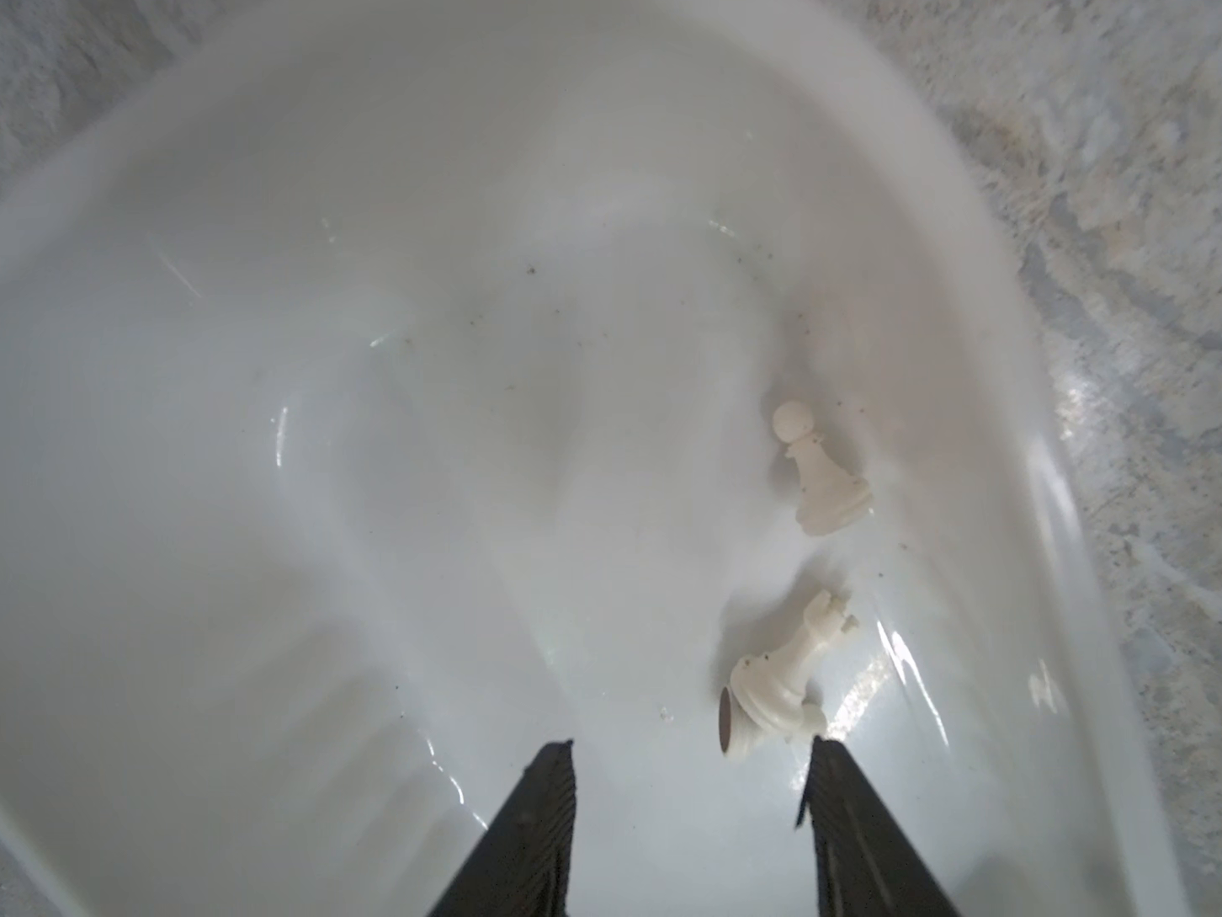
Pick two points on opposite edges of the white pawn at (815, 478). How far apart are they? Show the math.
Actual span ≈ 2.5 cm
Opposite edges: (772, 417), (848, 524)
Span in the image = √((848 − 772)² + (524 − 417)²) = 131 px
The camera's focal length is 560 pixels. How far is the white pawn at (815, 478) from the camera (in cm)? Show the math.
Depth = focal length × actual span ÷ span in the image = 560 × 2.5 ÷ 131 = 10.7 cm
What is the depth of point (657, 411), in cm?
12.1
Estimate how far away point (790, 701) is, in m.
0.128
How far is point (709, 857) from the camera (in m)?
0.157
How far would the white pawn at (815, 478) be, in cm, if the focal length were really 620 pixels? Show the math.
Depth = focal length × actual span ÷ span in the image = 620 × 2.5 ÷ 131 = 11.8 cm
